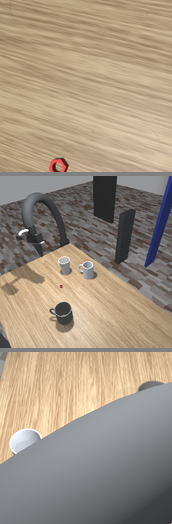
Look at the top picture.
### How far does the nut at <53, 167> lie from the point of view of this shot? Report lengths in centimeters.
37 cm

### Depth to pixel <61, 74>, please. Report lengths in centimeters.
39 cm

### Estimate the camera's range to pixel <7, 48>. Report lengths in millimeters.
412 mm

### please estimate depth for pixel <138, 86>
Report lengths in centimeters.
36 cm

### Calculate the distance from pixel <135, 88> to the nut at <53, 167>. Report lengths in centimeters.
13 cm

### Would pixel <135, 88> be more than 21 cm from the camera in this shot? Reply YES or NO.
YES

